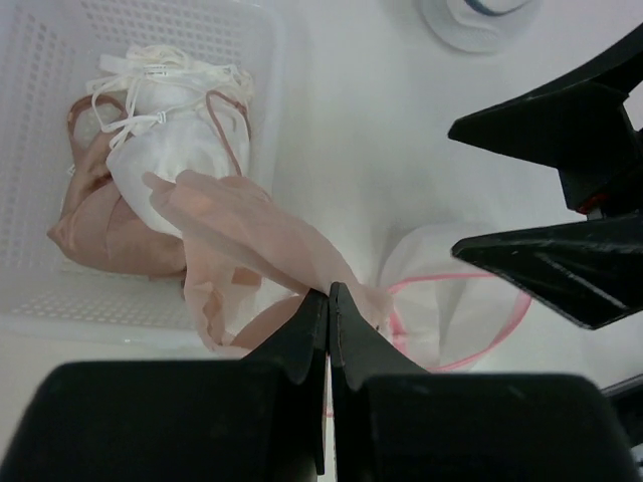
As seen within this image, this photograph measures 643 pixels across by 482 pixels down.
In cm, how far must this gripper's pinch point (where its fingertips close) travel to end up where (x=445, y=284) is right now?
37.3

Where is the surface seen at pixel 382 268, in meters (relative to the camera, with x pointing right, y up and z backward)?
(0.070, -0.034, -0.497)

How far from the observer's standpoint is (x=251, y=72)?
0.462 meters

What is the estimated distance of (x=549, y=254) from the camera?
0.173 meters

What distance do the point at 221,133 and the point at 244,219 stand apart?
0.279 m

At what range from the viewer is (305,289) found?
0.434 feet

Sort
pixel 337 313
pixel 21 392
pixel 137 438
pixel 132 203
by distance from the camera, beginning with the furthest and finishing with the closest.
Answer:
pixel 21 392, pixel 132 203, pixel 337 313, pixel 137 438

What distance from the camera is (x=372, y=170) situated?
0.505m

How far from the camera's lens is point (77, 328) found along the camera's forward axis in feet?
1.128

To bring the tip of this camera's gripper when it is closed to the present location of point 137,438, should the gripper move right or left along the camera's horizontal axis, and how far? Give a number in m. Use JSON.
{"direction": "left", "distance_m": 0.016}

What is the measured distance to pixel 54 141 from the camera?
42.1cm

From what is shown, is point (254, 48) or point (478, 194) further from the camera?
point (478, 194)

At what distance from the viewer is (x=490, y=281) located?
1.617ft

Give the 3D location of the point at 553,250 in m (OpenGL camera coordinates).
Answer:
(0.099, -0.004, -0.170)

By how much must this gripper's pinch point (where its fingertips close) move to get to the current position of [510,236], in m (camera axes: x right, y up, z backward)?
(0.083, 0.021, -0.029)

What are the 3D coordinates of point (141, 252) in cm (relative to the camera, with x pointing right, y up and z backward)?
(-19.2, -1.1, -40.4)

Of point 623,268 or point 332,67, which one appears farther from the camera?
point 332,67

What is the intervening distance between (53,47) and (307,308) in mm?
464

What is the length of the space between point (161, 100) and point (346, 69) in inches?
9.15

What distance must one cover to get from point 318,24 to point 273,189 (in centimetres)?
22.6

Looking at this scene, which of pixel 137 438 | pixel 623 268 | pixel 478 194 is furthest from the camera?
pixel 478 194

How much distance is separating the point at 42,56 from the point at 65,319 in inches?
10.59

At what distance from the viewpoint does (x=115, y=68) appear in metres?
0.440

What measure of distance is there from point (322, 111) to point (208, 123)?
0.512 ft

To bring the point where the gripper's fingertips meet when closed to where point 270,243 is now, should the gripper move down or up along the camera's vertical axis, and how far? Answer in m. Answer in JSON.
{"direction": "up", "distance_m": 0.018}

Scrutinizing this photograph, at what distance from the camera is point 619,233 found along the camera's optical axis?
0.515 ft

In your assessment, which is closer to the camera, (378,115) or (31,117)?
(31,117)
